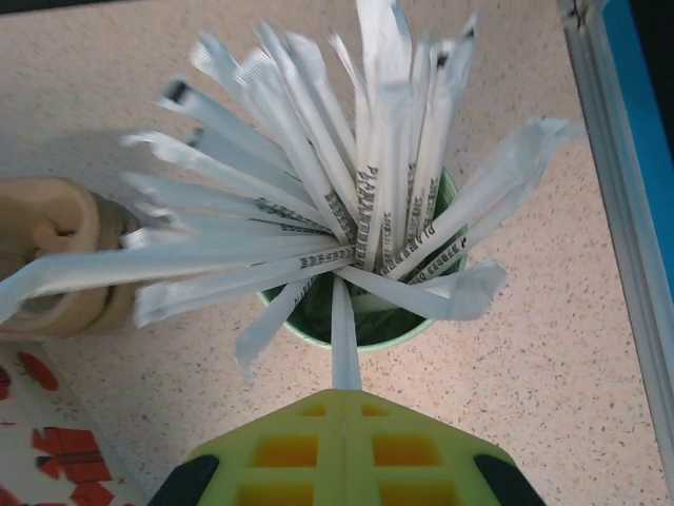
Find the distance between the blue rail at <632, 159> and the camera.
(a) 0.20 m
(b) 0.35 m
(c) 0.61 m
(b)

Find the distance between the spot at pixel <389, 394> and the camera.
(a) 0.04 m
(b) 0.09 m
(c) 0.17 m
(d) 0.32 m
(d)

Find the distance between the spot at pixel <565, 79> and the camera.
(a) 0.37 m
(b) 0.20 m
(a)

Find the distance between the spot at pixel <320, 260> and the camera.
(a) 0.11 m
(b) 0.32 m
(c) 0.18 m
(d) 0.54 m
(c)

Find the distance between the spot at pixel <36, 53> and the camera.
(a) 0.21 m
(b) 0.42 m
(b)

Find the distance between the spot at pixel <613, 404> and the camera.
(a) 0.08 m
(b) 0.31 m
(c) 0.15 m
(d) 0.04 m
(b)

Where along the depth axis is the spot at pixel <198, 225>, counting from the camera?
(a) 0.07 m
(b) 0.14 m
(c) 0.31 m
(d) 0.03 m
(b)

